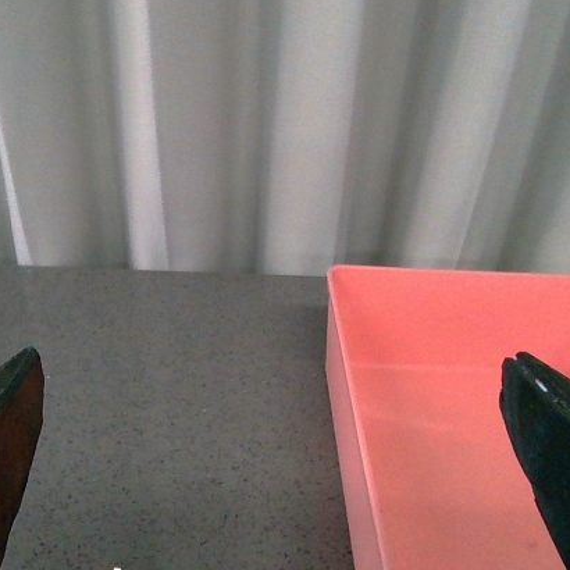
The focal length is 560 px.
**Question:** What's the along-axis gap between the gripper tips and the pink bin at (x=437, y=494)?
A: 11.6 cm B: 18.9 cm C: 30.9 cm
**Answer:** B

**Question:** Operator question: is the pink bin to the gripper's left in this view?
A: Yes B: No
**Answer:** B

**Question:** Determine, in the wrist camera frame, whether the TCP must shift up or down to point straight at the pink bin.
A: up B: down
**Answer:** B

